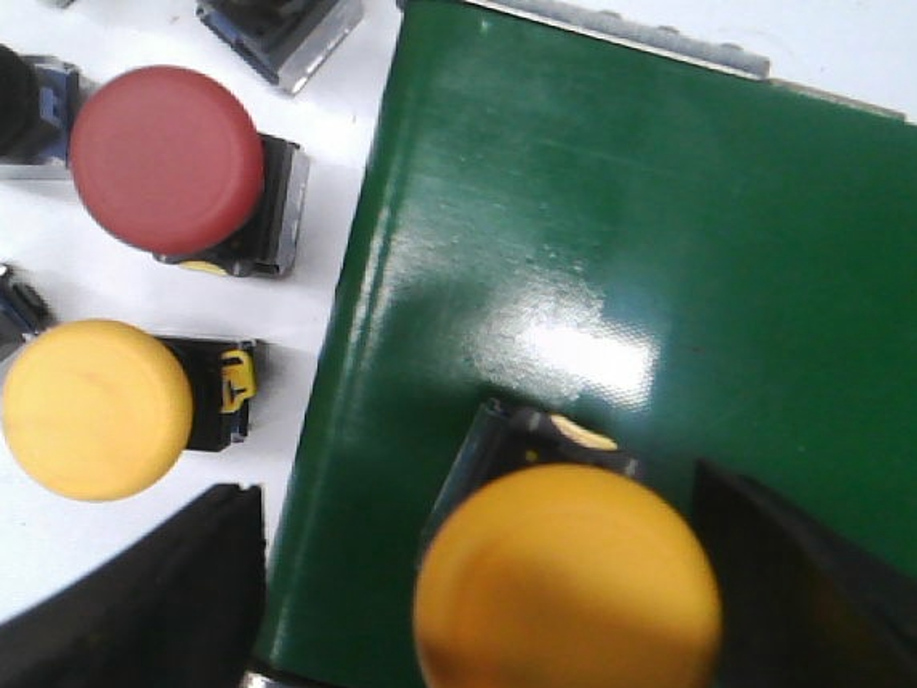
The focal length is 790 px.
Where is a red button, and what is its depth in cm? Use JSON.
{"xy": [165, 145], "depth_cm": 16.2}
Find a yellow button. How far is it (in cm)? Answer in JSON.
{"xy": [568, 602], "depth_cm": 9.5}
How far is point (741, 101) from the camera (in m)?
0.17
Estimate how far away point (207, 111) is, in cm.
16.2
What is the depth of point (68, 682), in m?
0.07
